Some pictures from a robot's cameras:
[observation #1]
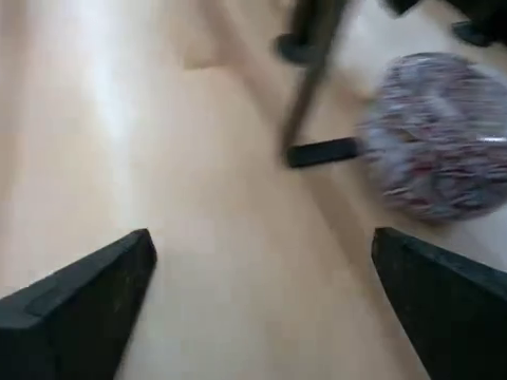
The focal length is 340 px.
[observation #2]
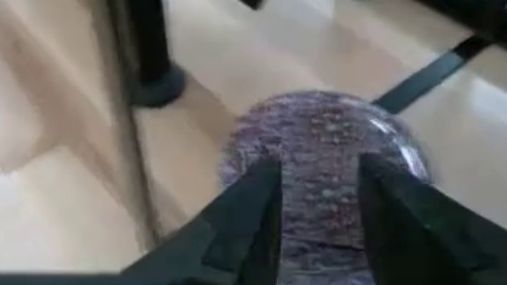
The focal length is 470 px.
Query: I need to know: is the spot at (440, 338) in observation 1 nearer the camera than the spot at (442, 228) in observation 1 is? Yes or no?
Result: Yes.
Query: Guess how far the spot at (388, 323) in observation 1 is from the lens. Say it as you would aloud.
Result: Eleven centimetres.
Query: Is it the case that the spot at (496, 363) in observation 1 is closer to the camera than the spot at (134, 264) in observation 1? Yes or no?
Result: Yes.
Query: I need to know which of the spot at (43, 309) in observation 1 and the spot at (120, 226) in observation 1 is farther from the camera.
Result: The spot at (120, 226) in observation 1.
